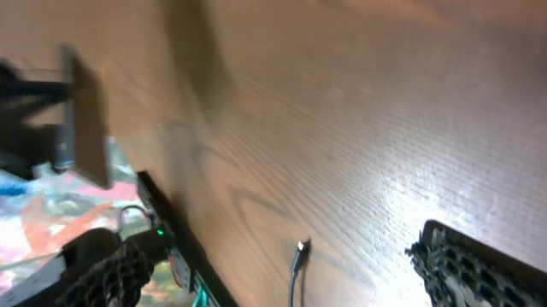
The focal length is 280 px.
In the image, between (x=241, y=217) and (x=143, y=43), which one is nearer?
(x=241, y=217)

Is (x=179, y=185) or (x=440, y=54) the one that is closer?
(x=440, y=54)

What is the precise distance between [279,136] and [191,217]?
0.898ft

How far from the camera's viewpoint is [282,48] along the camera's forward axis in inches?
9.14

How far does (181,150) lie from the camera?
0.443 m

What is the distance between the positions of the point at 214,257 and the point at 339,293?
0.783 feet

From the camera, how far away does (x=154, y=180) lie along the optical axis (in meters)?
0.580

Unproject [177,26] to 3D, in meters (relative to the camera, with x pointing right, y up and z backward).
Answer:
(-0.128, 0.173, -0.377)

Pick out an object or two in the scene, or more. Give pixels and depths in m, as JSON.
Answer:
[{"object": "phone", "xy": [86, 120], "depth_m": 0.344}]

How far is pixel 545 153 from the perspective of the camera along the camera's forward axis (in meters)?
0.121

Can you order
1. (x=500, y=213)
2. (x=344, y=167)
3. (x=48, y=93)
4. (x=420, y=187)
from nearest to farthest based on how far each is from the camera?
1. (x=500, y=213)
2. (x=420, y=187)
3. (x=344, y=167)
4. (x=48, y=93)

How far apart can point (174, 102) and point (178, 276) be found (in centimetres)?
28.9

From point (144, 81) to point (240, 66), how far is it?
326 millimetres

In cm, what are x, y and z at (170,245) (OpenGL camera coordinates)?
(-17.3, -16.0, -47.5)

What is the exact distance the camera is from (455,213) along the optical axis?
0.153 m

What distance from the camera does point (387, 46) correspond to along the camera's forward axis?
0.542ft

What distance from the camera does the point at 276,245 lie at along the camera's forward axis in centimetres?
28.8

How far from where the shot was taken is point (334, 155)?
21.0cm
